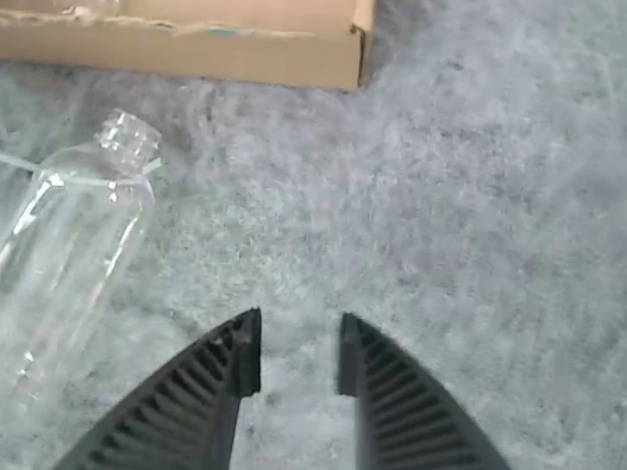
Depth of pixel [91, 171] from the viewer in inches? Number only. 8.3
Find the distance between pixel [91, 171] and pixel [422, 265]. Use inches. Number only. 5.2
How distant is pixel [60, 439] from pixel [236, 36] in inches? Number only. 6.4
